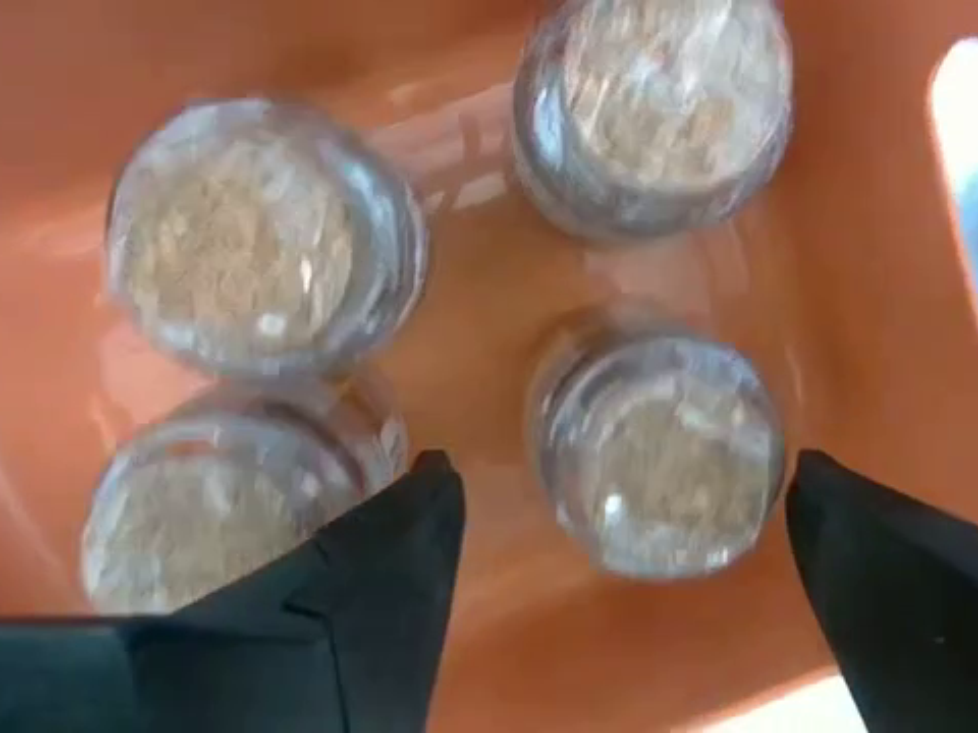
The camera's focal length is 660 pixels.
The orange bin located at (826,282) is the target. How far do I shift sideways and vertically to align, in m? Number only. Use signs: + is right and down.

[+0.044, -0.026]

